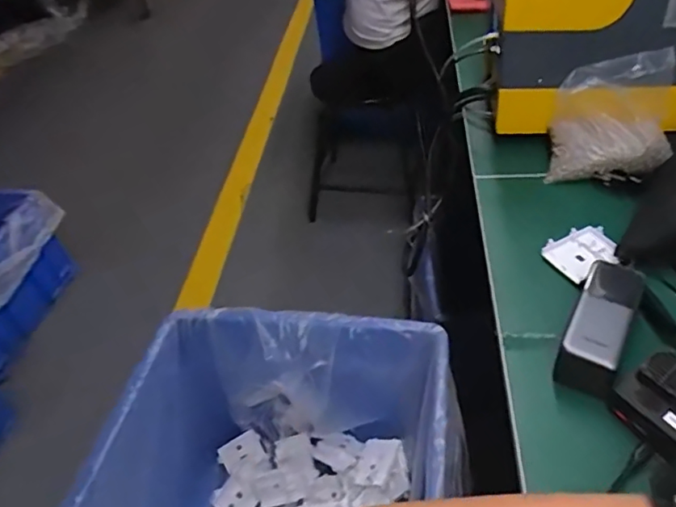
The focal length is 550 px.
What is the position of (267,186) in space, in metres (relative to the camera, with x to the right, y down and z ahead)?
(-0.212, -0.211, 1.751)

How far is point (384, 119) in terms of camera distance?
5.155 ft

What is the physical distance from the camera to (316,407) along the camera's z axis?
32.20 inches

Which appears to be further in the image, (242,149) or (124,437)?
(242,149)

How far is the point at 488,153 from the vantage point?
31.28 inches

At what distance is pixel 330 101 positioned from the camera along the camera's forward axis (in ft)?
4.96

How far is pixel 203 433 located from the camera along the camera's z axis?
35.82 inches

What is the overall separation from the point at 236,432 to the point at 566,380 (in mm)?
579

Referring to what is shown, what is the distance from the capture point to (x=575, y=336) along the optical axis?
47.9 cm

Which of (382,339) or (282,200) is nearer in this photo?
(382,339)

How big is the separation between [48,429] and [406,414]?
0.90m

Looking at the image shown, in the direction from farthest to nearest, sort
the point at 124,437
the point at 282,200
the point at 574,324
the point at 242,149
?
the point at 242,149, the point at 282,200, the point at 124,437, the point at 574,324

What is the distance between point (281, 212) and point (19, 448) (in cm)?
83.1

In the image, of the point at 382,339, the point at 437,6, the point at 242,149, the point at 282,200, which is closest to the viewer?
the point at 382,339

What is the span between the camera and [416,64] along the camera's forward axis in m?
1.38

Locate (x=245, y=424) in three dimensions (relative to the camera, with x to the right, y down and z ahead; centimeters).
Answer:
(-14.0, 26.7, 91.6)

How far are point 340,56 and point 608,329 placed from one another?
3.740 ft

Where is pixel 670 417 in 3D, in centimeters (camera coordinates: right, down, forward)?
(27.5, 13.7, 43.3)

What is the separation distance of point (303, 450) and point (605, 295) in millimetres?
583

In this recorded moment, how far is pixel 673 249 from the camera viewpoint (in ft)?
1.81

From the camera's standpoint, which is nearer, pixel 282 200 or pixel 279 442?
pixel 279 442

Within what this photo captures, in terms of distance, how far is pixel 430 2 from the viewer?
126.4 centimetres

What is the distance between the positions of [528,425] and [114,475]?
652mm
